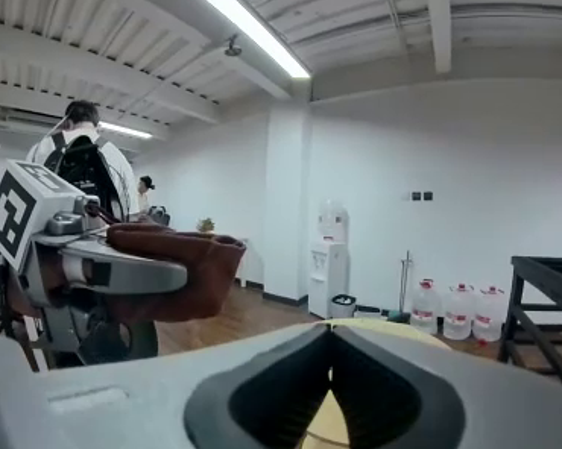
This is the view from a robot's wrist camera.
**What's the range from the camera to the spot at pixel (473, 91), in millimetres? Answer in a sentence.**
In this image, the depth of the spot at pixel (473, 91) is roughly 1397 millimetres.

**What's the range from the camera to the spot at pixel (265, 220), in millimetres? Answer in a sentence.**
In this image, the depth of the spot at pixel (265, 220) is roughly 2727 millimetres.

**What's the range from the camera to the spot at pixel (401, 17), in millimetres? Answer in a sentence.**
In this image, the depth of the spot at pixel (401, 17) is roughly 1276 millimetres.

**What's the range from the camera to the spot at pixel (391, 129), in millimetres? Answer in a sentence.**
In this image, the depth of the spot at pixel (391, 129) is roughly 1920 millimetres.

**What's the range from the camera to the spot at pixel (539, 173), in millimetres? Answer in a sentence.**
In this image, the depth of the spot at pixel (539, 173) is roughly 1101 millimetres.

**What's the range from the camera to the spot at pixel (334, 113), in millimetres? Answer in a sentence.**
In this image, the depth of the spot at pixel (334, 113) is roughly 2268 millimetres.

